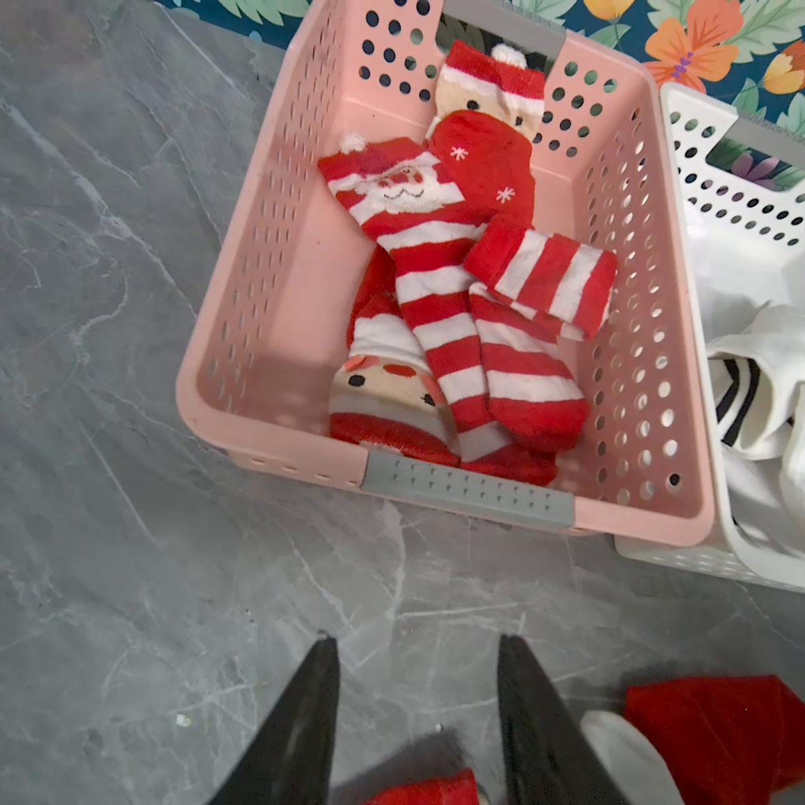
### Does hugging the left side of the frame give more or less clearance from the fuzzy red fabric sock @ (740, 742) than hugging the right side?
More.

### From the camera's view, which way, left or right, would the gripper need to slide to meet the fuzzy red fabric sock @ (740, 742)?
Right.

